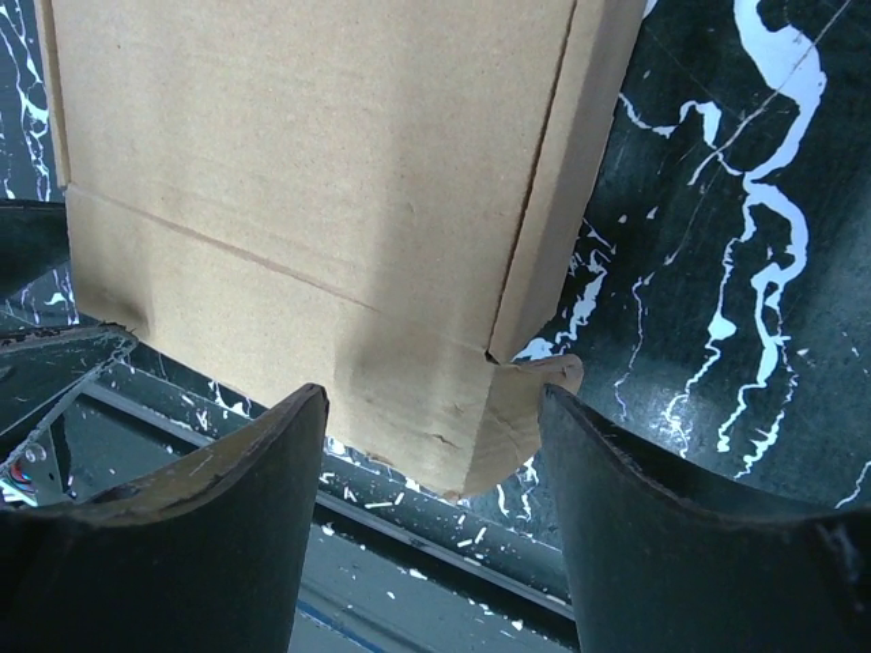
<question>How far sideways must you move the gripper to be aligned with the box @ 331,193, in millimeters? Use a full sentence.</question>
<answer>Seen from the wrist camera, the box @ 331,193 is offset from the fingertips by 27 mm to the left.</answer>
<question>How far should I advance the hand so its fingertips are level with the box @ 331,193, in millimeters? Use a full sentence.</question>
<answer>The remaining forward travel before the fingers are even with the box @ 331,193 is 38 mm.</answer>
